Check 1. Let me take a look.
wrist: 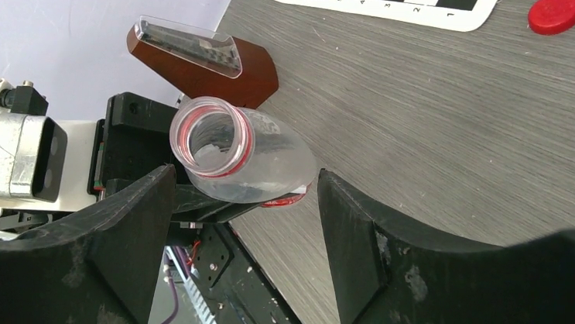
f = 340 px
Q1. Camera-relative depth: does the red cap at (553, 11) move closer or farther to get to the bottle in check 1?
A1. closer

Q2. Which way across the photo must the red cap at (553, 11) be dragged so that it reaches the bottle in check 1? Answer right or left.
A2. left

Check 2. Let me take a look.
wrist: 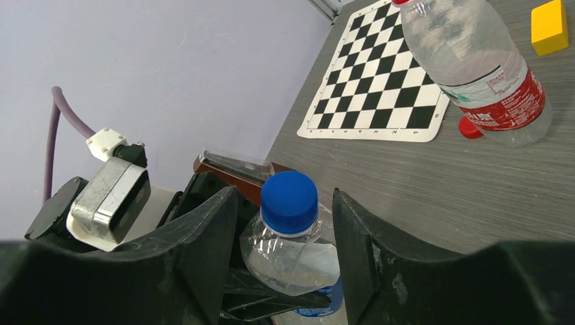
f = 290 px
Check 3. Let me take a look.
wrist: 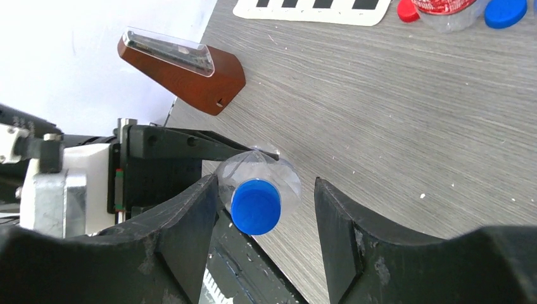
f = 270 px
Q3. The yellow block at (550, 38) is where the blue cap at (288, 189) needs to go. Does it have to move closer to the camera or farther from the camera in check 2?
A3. farther

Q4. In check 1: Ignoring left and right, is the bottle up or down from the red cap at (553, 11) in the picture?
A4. down

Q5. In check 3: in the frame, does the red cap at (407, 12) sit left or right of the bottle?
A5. right

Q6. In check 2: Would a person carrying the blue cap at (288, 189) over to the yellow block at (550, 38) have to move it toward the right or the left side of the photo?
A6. right

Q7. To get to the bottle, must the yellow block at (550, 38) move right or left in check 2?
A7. left

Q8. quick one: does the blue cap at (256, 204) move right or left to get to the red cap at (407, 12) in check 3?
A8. right

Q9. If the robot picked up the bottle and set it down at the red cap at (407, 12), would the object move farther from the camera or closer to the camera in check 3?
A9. farther

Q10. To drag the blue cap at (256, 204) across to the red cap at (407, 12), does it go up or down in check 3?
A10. up

